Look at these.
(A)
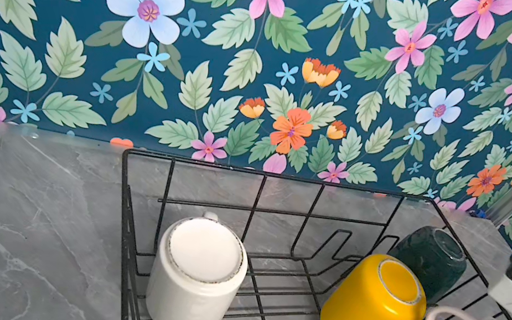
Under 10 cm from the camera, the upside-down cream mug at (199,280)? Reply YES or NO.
NO
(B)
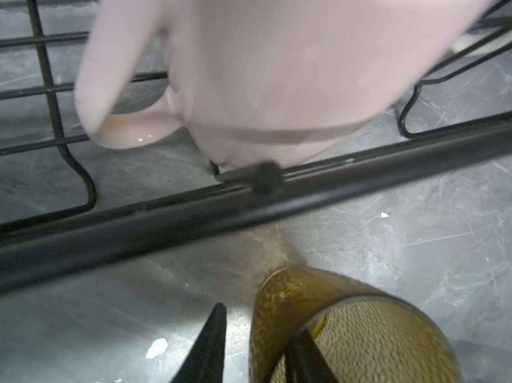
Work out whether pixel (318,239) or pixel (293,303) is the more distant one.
pixel (318,239)
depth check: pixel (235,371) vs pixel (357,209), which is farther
pixel (357,209)
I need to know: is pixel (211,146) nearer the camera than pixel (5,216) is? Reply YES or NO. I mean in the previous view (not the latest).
NO
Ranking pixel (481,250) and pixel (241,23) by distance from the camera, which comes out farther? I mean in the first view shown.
pixel (481,250)
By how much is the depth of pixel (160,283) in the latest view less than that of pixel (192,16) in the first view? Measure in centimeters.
35.3
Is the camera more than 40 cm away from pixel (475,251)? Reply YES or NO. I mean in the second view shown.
NO
